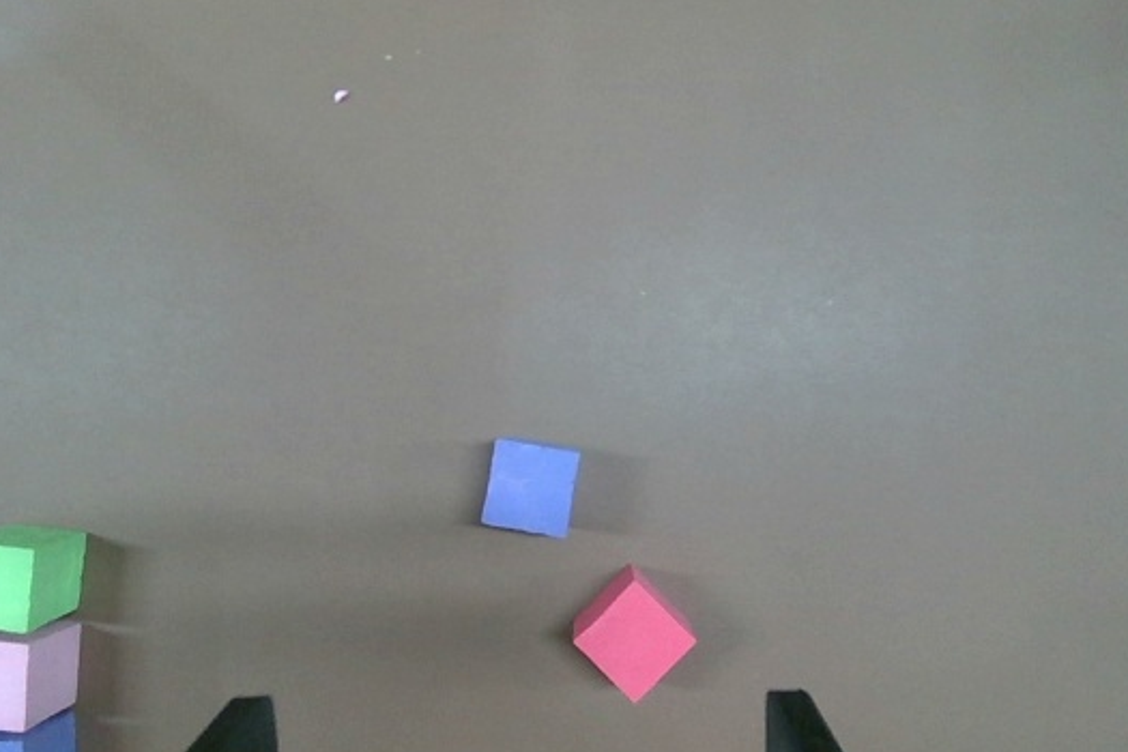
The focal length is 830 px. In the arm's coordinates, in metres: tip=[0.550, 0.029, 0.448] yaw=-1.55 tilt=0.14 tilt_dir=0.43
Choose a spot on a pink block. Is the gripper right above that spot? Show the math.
Pink block: pixel (632, 634)
Going straight down, the gripper lands at: (592, 487)
Gap right in the image ≈ 0.028 m
Gap up in the image ≈ -0.093 m
Image right, in the arm's axes = (cos(yaw), sin(yaw)) = (cos(-1.55), sin(-1.55)) = (0.021, -1.000)
Image up, in the arm's axes = (-sin(yaw), cos(yaw)) = (1.000, 0.021)
Move = gap right × image right + gap up × image up = 0.028 × (0.021, -1.000) + (-0.093) × (1.000, 0.021) = (-0.092, -0.030) m
Target = tip + move = (0.550, 0.029) + (-0.092, -0.030) = (0.458, -0.001) m
Distance to move = √((-0.092)² + (-0.030)²) = 0.097 m
Lined up (within 0.02 m)? 0.097 ≥ 0.02, so no
